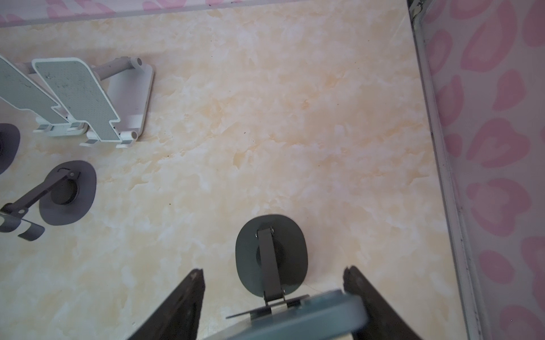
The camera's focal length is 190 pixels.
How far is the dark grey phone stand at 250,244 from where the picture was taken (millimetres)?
Around 218 millimetres.

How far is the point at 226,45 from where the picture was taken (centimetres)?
29.3 centimetres, roughly.

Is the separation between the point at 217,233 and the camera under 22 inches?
Yes.

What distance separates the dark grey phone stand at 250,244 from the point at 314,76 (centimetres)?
Roughly 22.4 centimetres.

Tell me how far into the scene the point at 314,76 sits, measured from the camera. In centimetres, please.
Roughly 26.7 centimetres from the viewpoint.

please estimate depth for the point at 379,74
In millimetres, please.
258 millimetres or so.

